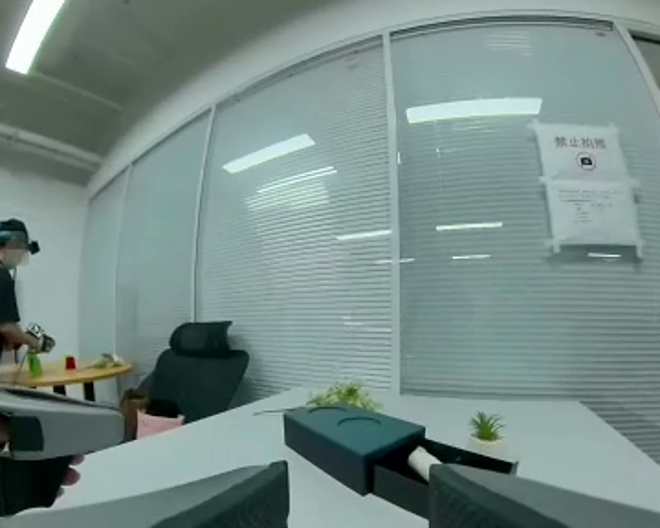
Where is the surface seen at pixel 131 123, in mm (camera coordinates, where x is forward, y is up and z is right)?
(2543, 1533, -2038)

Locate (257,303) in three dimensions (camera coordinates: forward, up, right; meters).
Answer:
(1.269, -0.176, -0.339)

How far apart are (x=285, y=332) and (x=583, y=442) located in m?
1.092

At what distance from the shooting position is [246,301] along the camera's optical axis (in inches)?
51.28

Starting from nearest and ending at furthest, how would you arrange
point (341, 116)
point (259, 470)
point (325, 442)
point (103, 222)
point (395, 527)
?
point (259, 470) < point (395, 527) < point (325, 442) < point (341, 116) < point (103, 222)

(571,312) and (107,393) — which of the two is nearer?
(571,312)

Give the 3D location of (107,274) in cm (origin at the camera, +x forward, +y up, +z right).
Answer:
(216.1, 0.1, -198.0)

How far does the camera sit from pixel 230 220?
1.461 meters

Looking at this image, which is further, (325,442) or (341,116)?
(341,116)

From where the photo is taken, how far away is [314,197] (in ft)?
4.060

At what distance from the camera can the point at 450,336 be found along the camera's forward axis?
0.873 meters

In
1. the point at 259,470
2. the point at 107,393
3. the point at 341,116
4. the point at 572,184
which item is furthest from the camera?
the point at 107,393

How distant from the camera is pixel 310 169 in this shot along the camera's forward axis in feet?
4.197

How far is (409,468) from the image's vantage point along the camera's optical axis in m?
0.352

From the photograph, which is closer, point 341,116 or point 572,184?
point 572,184

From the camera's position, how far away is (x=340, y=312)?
106.9 cm

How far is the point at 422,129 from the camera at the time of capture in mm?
1086

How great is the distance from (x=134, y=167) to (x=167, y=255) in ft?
3.910

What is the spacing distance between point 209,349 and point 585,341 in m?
1.474

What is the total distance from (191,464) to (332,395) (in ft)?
1.266

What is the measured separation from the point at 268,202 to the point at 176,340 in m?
0.799

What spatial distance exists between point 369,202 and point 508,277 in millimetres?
591

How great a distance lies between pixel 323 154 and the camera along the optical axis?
1266 millimetres
